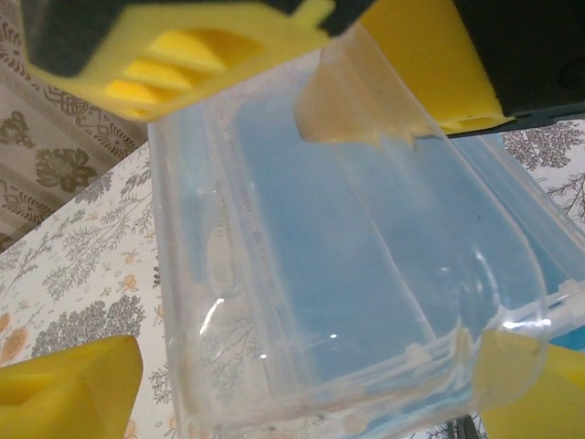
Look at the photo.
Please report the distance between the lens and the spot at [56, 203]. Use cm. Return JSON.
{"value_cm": 47.1}
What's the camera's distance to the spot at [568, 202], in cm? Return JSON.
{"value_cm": 24.9}
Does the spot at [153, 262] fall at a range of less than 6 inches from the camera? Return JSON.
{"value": false}
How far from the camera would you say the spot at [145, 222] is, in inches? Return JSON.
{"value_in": 15.1}
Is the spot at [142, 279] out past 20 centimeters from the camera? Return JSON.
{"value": true}
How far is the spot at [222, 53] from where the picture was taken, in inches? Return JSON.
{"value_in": 1.7}
